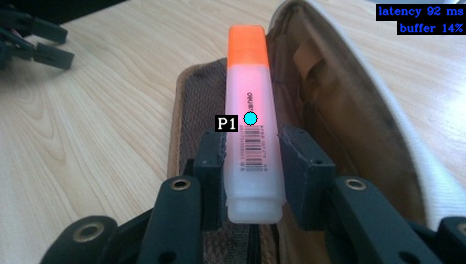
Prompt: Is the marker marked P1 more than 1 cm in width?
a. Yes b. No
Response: a

